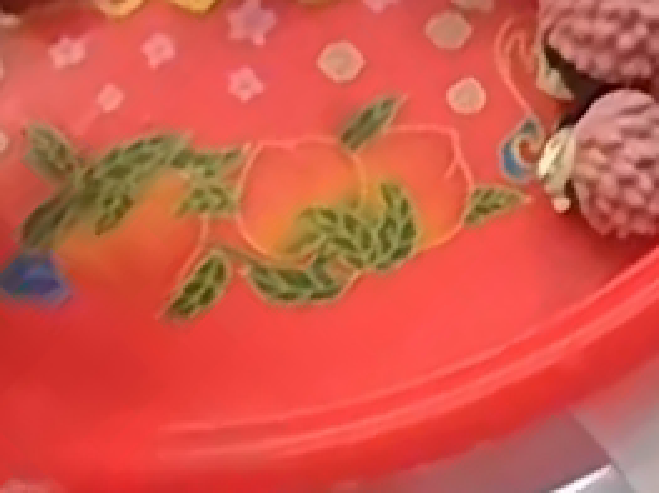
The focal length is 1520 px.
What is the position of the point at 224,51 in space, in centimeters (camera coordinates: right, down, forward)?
(-1.6, -3.1, 24.8)

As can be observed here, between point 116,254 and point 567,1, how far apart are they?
7.8 centimetres

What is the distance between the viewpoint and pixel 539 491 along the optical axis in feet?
0.705

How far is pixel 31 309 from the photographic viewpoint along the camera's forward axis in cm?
23.7

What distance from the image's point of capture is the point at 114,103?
0.248 m

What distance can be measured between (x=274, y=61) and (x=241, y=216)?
0.086 feet

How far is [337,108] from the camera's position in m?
0.241

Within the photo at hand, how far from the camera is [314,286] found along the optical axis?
23.1cm

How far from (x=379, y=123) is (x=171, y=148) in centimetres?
3.2

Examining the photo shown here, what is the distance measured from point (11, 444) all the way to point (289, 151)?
0.061 meters

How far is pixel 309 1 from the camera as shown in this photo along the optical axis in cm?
24.7

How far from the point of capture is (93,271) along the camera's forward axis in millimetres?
238

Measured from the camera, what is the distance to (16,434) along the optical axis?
0.213 meters

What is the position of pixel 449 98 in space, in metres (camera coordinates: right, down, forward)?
(0.019, -0.023, 0.236)

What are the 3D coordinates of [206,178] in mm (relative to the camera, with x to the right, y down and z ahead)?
(-18, -10, 241)

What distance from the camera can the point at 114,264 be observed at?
23.8 cm
